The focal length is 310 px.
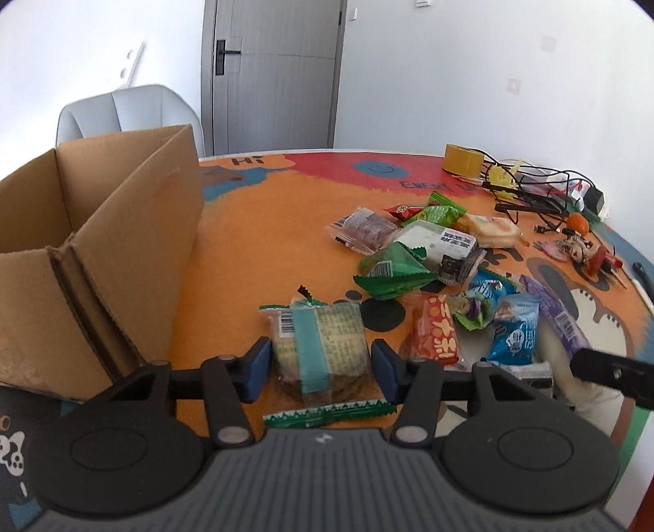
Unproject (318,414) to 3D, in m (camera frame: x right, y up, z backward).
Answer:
(-0.002, -0.064, -0.127)

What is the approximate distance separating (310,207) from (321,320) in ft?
0.681

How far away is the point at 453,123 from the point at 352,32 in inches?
43.38

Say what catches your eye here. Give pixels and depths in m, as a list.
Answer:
- yellow tape roll [464,160]: 0.505 m
- grey padded chair [122,110]: 0.672 m
- round cartoon-printed orange table [254,254]: 0.253 m
- grey door [271,73]: 1.597 m
- open brown cardboard box [94,245]: 0.081 m
- black-and-white wrapped bar [443,249]: 0.224 m

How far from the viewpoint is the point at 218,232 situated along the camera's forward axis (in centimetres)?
28.0

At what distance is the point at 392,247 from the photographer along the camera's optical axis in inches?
8.33

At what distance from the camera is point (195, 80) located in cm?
144.5

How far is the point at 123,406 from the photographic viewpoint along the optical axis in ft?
0.199

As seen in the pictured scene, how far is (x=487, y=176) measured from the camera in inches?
19.70

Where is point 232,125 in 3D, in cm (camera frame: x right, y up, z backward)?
(-56.8, 93.5, -171.0)

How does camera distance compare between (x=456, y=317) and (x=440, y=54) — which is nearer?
(x=456, y=317)

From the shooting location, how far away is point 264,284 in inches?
8.76

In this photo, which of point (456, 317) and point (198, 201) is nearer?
point (456, 317)

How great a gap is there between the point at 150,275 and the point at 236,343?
0.069m

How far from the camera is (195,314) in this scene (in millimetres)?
190

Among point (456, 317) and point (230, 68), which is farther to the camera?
point (230, 68)

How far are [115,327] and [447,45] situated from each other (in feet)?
4.309

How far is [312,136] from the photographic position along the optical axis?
6.413 ft
